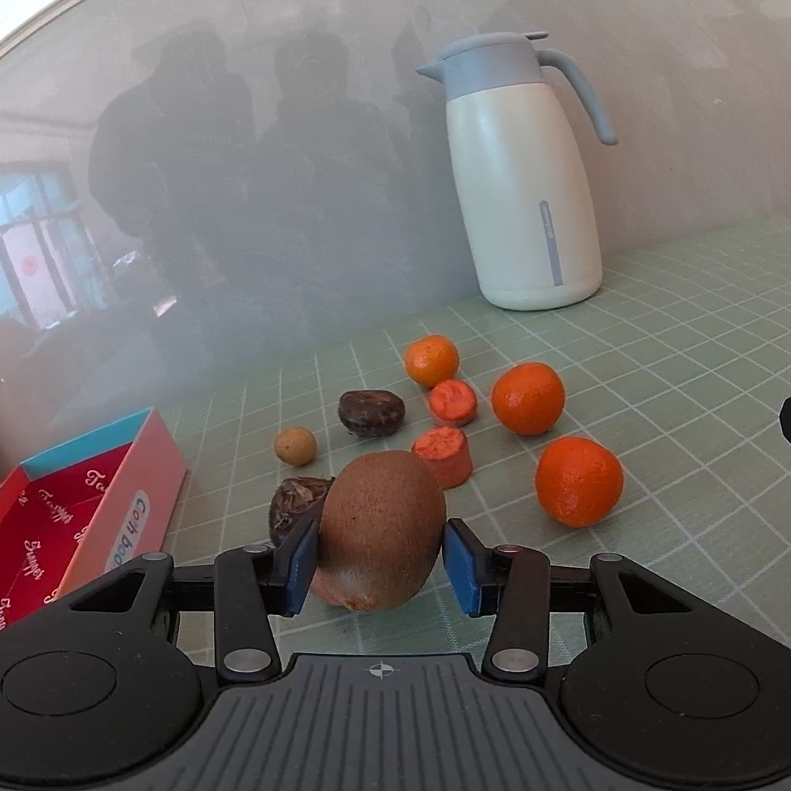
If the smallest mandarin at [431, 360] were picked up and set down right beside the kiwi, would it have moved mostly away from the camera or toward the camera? Toward the camera
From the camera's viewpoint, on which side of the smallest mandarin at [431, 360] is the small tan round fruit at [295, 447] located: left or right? Left
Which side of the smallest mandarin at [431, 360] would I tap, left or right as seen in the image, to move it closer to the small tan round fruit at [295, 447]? Right
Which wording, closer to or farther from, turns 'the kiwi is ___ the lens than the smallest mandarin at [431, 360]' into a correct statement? Closer to
